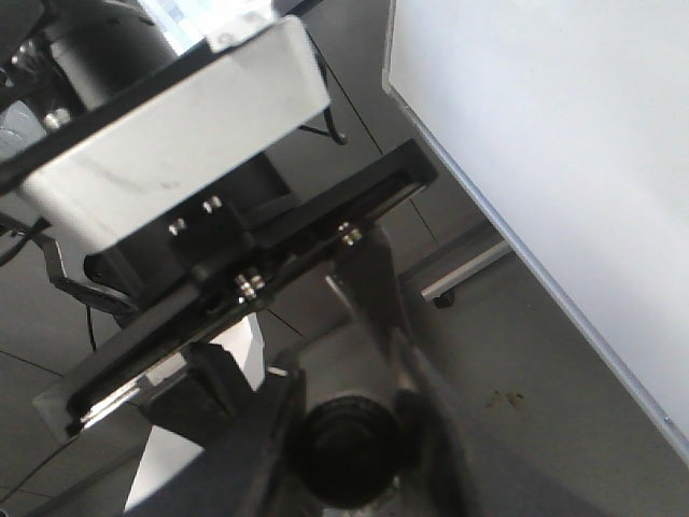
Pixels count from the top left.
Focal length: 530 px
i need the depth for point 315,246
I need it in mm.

198 mm.

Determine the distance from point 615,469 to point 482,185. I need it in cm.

72.3 cm.

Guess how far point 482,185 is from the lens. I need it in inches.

23.7 in.

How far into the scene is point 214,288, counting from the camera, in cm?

17.1 cm.

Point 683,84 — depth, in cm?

34.1 cm.

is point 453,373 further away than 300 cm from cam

No.

